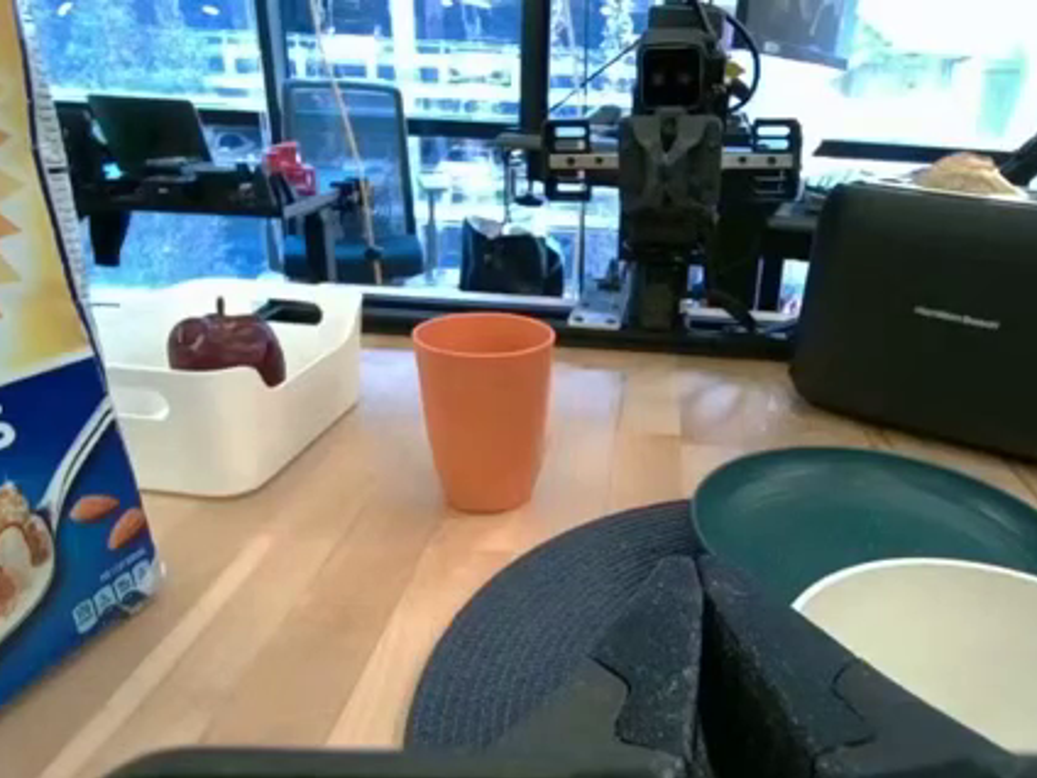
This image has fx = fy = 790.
Q1. how long the cup at (502, 390) in real life
(1) 0.947m (2) 0.239m (3) 0.476m (4) 0.120m
A1. 4

Q2. Determine whether the cup at (502, 390) is narrower than 0.09m.
(1) Yes (2) No
A2. 1

Q3. What's the z-distance of the red apple from the camera?
(1) 0.170m (2) 0.486m (3) 0.100m (4) 0.287m
A3. 2

